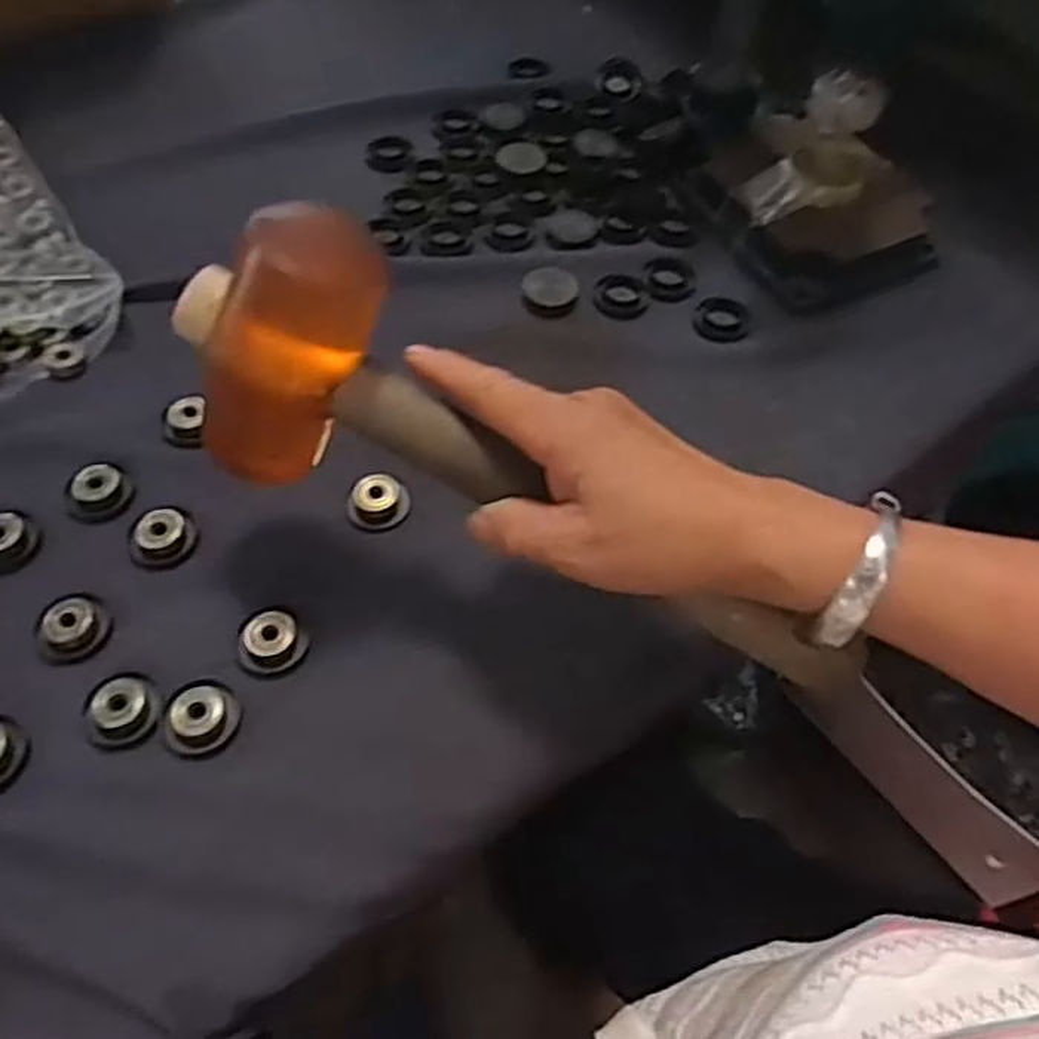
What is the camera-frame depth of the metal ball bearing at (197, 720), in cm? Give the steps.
Edges: (162, 720), (241, 720)
Physical size parallel to the image plane ≈ 3.4 cm
Apparent size = 241 − 162 = 79 px
Focal length ≈ 860 px
Depth = focal length × physical size ÷ apparent size = 860 × 3.4 ÷ 79 = 37.0 cm
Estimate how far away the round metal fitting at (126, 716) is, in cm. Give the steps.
Edges: (123, 675), (123, 749)
Physical size parallel to the image plane ≈ 3.2 cm
Apparent size = 749 − 675 = 74 px
Depth = focal length × physical size ÷ apparent size = 860 × 3.2 ÷ 74 = 37.2 cm
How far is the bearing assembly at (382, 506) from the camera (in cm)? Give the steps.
Edges: (346, 502), (410, 503)
Physical size parallel to the image plane ≈ 3.2 cm
Apparent size = √((410 − 346)² + (503 − 502)²) = 64 px
Depth = focal length × physical size ÷ apparent size = 860 × 3.2 ÷ 64 = 43.0 cm
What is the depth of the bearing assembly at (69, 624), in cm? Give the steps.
Edges: (36, 628), (112, 628)
Physical size parallel to the image plane ≈ 3.5 cm
Apparent size = 112 − 36 = 76 px
Depth = focal length × physical size ÷ apparent size = 860 × 3.5 ÷ 76 = 39.6 cm
